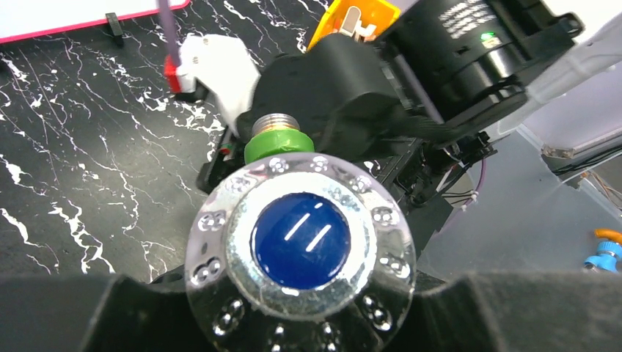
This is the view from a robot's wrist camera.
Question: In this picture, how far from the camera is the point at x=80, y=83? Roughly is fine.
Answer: Approximately 17 inches.

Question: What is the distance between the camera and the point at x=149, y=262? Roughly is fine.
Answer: 15 inches or so.

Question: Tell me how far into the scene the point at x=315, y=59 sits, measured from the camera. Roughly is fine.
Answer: Somewhere near 6 inches.

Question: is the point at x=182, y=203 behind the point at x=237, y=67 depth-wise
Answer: yes

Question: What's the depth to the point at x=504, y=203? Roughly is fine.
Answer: It's roughly 24 inches from the lens.

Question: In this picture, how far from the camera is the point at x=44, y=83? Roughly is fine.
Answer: Maybe 17 inches.

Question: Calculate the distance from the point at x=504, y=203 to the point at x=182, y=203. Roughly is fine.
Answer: It's about 23 inches.

